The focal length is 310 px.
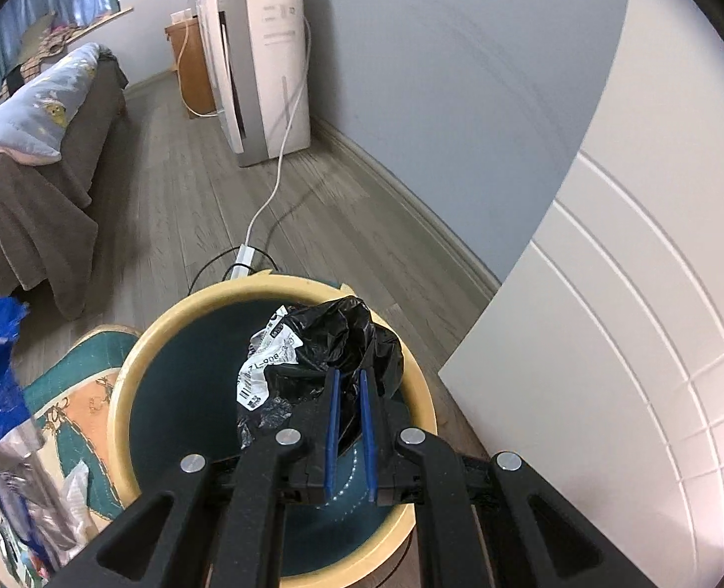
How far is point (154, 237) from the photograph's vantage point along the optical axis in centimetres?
63.8

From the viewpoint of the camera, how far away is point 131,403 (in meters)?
0.19

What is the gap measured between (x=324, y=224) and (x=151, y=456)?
571mm

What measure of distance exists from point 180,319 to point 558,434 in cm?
38.5

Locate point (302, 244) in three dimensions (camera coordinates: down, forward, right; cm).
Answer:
(-10.5, 63.2, -12.5)

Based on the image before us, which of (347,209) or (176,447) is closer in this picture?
(176,447)

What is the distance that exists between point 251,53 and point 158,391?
2.491 ft

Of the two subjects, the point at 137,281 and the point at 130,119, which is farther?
the point at 130,119

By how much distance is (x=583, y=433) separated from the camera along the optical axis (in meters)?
0.21

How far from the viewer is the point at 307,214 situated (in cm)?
68.4

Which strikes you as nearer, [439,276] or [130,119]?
[439,276]

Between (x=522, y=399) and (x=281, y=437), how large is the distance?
30.8 cm

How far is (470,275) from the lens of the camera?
1.811ft

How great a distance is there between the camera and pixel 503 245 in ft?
1.52

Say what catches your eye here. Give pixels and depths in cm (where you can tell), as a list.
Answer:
- crumpled black plastic bag [324, 348]: 13.0 cm
- bed [31, 154]
- cord [278, 176]
- round bin [126, 378]: 19.0 cm
- white panelled door [628, 378]
- white air purifier [260, 64]: 57.9 cm

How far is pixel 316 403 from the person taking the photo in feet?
0.29

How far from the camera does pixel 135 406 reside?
19.1 centimetres

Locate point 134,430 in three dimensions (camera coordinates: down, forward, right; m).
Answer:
(0.110, 0.180, -0.186)
